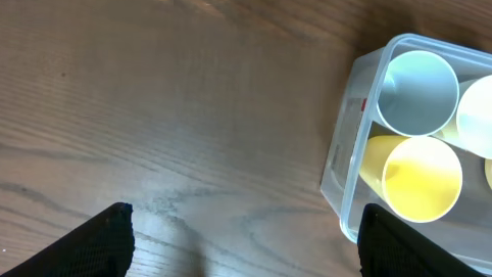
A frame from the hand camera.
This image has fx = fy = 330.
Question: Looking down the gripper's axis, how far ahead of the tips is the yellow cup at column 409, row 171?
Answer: Around 191 mm to go.

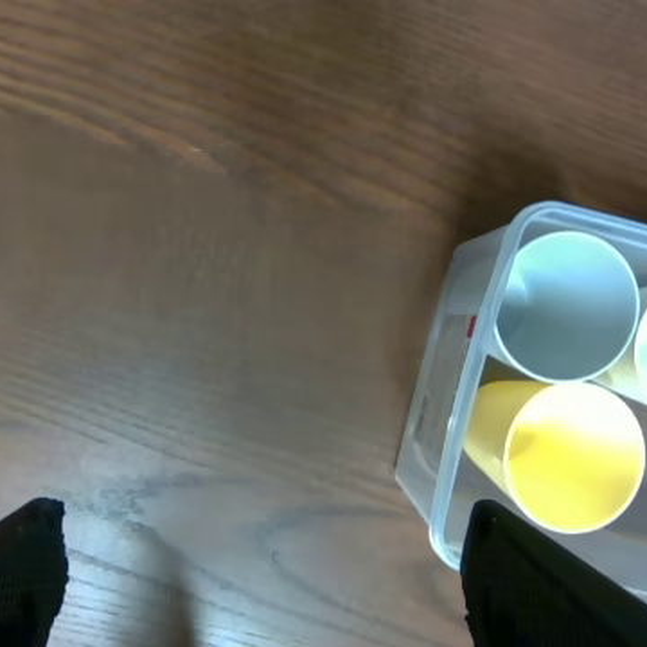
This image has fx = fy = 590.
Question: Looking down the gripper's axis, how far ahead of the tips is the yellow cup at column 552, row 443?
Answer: Around 191 mm to go.

